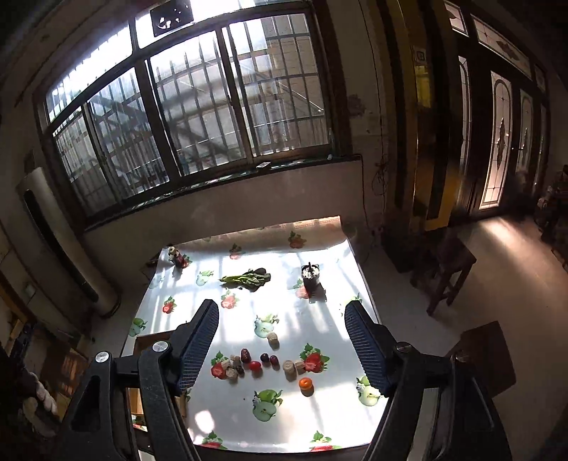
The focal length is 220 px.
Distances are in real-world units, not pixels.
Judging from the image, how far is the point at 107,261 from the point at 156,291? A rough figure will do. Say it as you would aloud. one hundred fifty-three centimetres
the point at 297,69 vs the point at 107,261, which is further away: the point at 107,261
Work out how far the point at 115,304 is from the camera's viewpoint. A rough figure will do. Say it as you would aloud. one hundred eighty centimetres
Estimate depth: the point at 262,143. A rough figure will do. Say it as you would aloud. one hundred forty centimetres
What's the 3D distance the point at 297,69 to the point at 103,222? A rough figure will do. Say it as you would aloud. two hundred two centimetres
